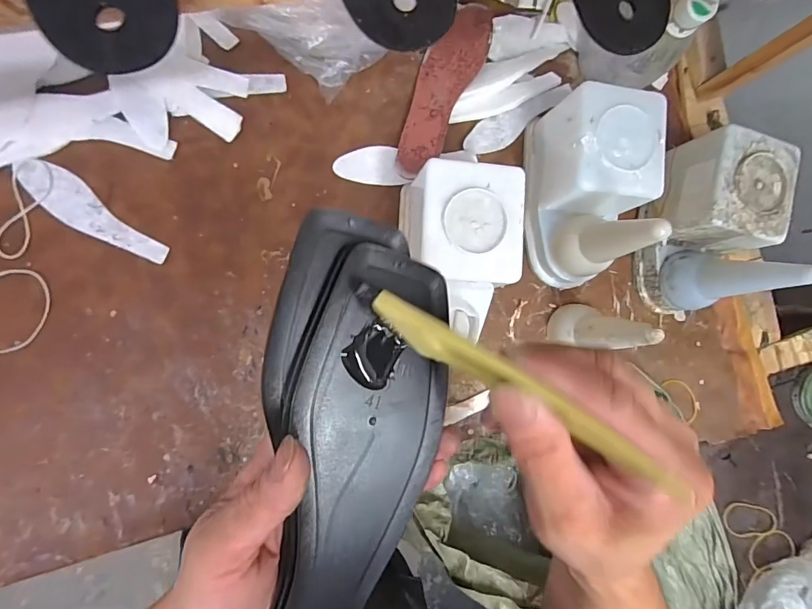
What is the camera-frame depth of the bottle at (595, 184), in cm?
48.4
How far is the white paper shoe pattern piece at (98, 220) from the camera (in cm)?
46.4
